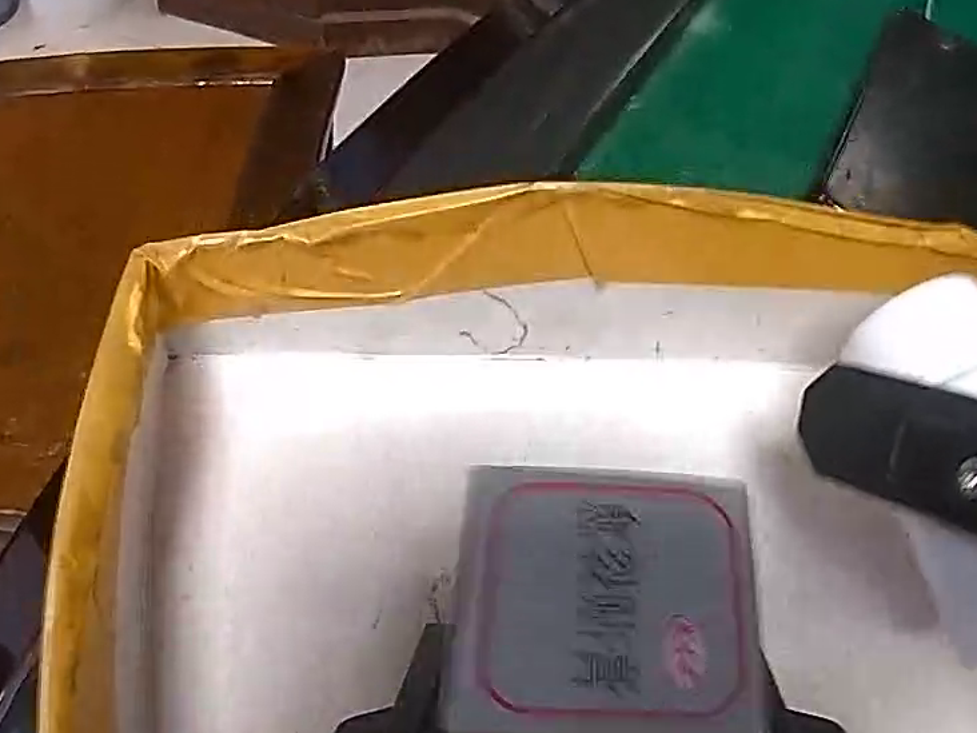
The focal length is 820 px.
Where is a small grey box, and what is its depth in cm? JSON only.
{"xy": [609, 684], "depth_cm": 8.8}
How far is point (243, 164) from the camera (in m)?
0.52
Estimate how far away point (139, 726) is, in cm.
10.2
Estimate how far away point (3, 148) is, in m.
0.49
